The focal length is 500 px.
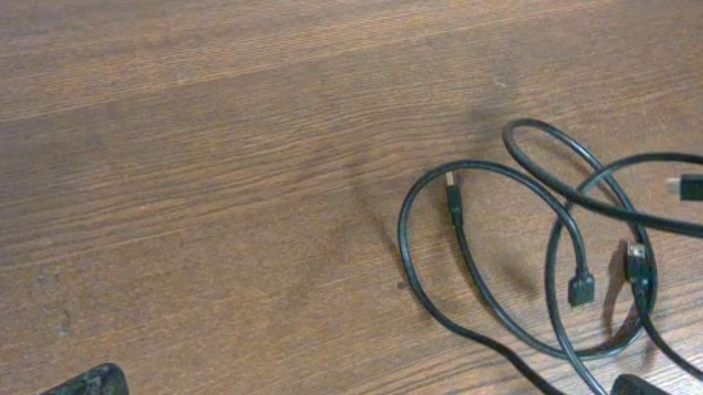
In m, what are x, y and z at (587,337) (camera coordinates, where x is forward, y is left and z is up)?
(0.326, -0.161, -0.096)

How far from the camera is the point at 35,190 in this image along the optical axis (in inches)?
13.17

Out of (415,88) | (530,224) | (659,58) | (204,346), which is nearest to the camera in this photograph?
(204,346)

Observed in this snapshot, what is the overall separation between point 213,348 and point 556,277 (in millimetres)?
234

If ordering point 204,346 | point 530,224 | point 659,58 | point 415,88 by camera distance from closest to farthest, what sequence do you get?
point 204,346, point 530,224, point 415,88, point 659,58

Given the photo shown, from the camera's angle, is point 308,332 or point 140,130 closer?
point 308,332

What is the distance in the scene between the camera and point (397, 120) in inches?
14.68

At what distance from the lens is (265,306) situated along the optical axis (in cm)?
31.8

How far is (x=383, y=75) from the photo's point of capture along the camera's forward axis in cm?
38.5

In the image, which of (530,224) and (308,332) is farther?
(530,224)

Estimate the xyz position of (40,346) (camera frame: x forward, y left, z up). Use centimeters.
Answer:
(30.1, 18.6, -9.0)

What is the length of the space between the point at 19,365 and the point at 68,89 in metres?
0.186

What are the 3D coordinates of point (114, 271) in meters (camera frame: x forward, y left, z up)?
(0.320, 0.150, -0.047)

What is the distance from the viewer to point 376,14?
0.405 m

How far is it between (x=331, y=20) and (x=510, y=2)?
0.506 feet

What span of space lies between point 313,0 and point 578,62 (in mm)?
222

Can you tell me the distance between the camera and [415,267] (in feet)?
1.098

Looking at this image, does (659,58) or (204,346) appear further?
(659,58)

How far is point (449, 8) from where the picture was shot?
0.413 metres

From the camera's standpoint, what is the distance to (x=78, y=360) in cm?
30.0

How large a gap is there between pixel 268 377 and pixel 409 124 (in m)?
0.202

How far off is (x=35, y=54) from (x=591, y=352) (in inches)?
17.37

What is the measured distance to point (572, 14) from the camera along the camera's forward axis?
42.2cm
